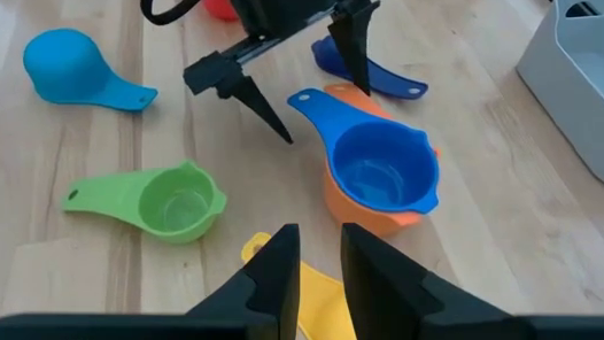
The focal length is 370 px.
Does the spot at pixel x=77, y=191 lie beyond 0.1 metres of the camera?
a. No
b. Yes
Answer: b
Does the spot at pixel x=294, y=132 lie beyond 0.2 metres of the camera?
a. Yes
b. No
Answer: a
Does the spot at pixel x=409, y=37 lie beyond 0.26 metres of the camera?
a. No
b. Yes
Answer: b
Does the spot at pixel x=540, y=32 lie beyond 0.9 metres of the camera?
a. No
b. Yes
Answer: a
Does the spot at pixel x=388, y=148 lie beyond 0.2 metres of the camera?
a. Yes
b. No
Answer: a
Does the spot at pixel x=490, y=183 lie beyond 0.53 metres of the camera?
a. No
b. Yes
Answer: a
